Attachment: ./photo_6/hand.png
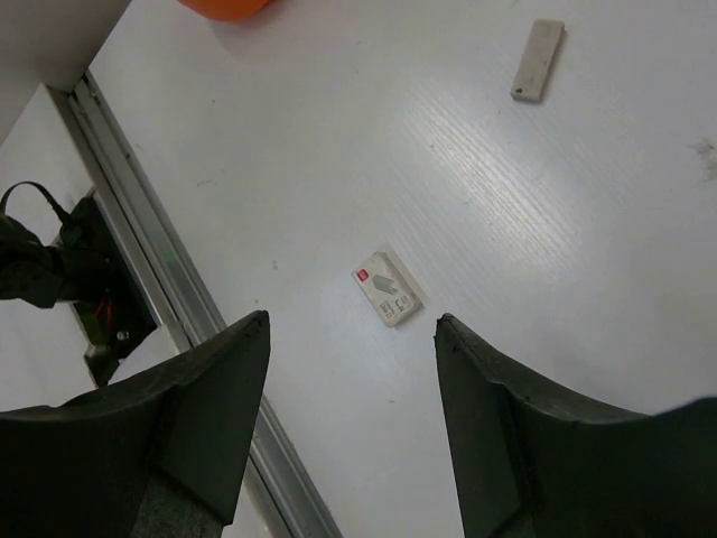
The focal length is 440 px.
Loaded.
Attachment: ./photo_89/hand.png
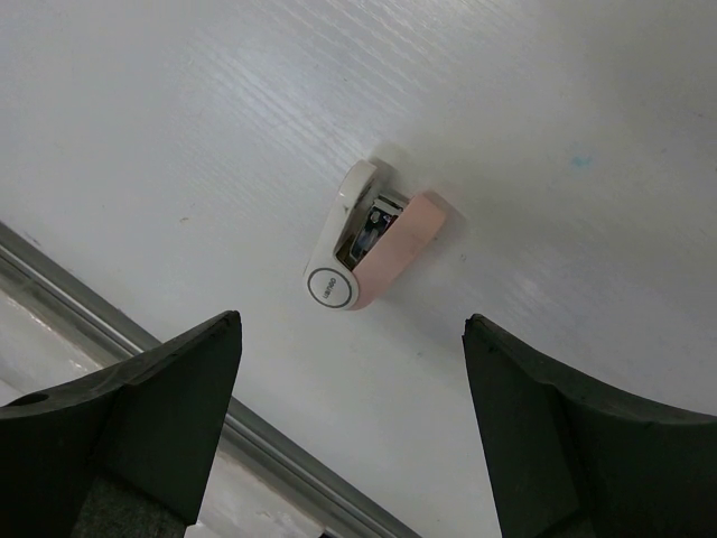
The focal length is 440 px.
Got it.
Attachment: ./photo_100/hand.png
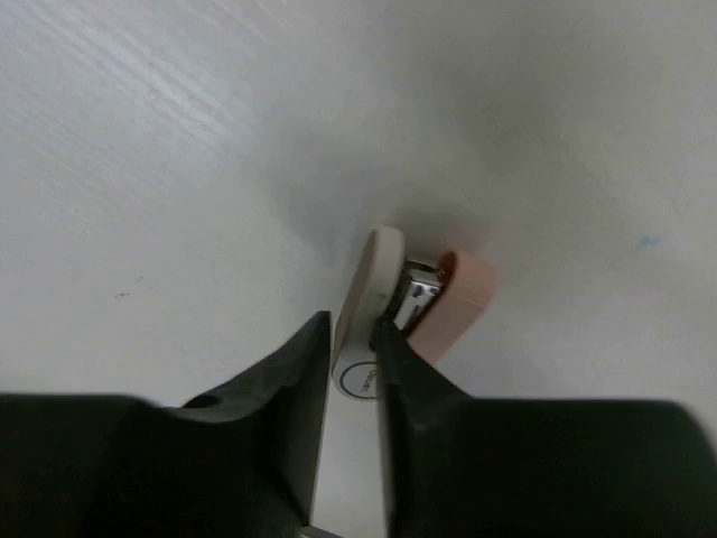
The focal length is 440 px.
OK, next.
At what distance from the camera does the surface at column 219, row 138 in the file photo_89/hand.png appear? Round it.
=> 21 cm.
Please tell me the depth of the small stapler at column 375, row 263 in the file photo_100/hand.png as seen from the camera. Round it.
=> Depth: 14 cm.
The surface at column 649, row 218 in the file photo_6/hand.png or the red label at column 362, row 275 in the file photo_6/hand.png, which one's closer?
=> The surface at column 649, row 218 in the file photo_6/hand.png is nearer the lens.
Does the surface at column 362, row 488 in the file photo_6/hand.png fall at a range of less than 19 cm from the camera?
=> no
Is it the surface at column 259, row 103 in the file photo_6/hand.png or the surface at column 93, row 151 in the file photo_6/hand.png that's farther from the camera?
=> It's the surface at column 93, row 151 in the file photo_6/hand.png.
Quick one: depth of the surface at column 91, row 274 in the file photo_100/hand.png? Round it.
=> Approximately 16 cm.
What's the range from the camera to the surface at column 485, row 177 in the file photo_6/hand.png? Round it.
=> 33 cm.
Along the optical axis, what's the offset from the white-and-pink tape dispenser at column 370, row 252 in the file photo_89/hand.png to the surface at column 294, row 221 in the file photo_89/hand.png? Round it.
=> By about 3 cm.
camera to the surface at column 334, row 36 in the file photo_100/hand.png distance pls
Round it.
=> The depth is 12 cm.
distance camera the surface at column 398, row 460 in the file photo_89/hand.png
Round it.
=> Its depth is about 28 cm.
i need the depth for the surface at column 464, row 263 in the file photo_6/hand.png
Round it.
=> Maybe 34 cm.
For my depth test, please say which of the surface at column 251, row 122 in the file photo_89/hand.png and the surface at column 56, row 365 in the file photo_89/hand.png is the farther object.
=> I think the surface at column 56, row 365 in the file photo_89/hand.png.
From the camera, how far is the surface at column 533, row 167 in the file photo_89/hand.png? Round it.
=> About 16 cm from the camera.
